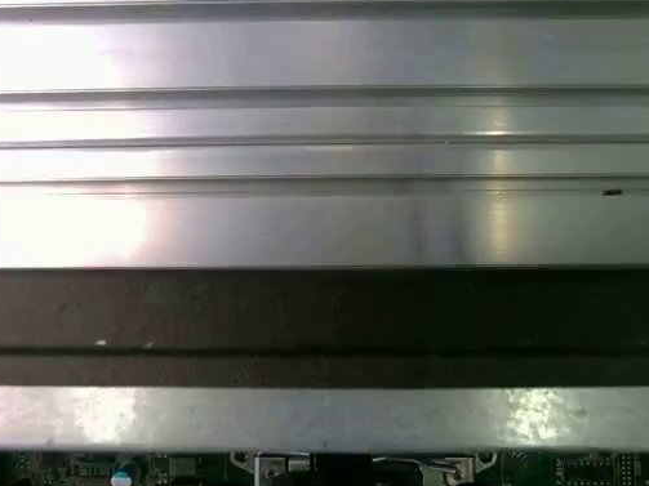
Does point (97, 7) sit beyond the 50 cm mark from the camera?
Answer:
No.
how far away is point (534, 56) from the camera in this shot
(in cm)
Answer:
23.6 cm.
From where this photo was taken, how far away is point (403, 101)? (in cm)
Answer:
23.5 cm.
Compared with point (583, 119), is point (501, 473) closer to the camera?
Answer:
Yes.
How far does the camera sit from point (608, 4)? (in cm)
Answer:
23.5 cm.
Need depth of point (81, 74) from the camera. (in cm)
Answer:
23.1 cm.
